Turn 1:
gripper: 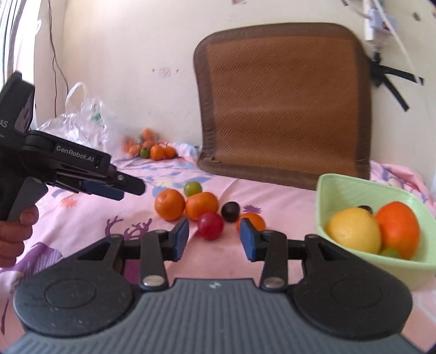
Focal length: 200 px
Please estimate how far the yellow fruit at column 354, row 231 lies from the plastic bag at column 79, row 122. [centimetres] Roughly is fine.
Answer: 62
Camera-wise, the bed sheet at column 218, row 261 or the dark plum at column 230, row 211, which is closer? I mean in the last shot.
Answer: bed sheet
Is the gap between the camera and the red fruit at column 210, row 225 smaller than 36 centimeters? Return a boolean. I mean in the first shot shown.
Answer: true
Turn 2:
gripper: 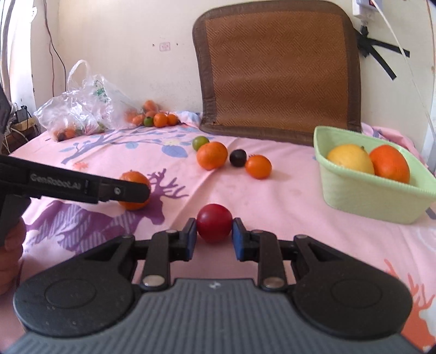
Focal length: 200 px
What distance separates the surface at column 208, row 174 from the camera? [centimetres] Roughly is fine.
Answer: 25
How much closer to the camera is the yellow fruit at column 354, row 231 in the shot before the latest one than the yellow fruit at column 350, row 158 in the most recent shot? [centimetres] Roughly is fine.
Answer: 3
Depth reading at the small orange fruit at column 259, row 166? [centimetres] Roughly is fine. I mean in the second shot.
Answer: 23
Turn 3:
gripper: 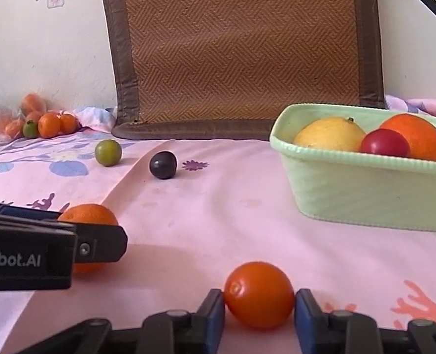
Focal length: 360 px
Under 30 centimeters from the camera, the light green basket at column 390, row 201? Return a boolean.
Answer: true
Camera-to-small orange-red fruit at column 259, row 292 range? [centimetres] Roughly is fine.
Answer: 13
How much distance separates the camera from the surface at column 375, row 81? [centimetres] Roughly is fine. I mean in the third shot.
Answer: 46
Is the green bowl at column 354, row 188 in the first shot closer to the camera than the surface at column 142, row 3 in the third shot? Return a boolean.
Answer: true
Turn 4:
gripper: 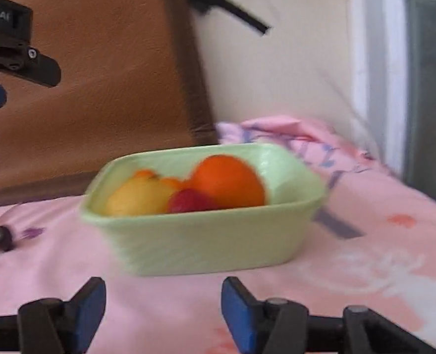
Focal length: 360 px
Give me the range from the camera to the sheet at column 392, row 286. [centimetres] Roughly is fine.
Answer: 22
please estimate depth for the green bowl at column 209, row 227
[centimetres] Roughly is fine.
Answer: 22
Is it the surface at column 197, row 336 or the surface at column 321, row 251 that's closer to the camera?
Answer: surface at column 197, row 336
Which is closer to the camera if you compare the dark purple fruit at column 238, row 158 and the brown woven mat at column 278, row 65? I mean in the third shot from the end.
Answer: dark purple fruit
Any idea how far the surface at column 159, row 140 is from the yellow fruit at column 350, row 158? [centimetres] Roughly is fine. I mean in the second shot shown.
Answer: 32
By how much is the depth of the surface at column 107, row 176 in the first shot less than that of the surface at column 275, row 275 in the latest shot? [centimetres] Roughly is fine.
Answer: 9
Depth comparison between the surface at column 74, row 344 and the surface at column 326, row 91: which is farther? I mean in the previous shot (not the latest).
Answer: surface at column 326, row 91
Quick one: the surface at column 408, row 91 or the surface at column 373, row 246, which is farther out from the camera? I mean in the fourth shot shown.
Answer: surface at column 408, row 91
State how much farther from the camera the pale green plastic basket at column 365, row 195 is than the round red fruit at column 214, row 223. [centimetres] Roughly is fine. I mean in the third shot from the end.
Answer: 2
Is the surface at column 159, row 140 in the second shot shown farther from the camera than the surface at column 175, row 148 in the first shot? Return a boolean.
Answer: false
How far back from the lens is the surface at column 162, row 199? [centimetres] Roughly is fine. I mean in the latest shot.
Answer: 24
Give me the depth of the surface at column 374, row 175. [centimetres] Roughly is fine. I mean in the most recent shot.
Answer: 40
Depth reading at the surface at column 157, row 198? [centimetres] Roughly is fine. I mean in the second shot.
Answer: 21
